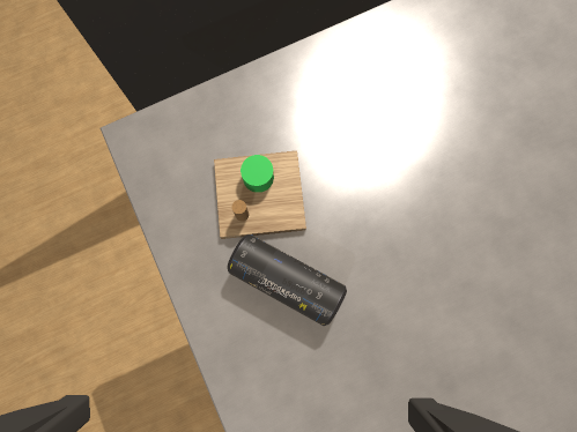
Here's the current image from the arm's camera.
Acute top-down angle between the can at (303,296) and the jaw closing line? About 29°.
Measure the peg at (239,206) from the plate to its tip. About 3.4 cm.
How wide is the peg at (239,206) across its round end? About 1.7 cm.
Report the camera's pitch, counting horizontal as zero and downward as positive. About 75°.
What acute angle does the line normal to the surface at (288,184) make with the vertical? About 0°.
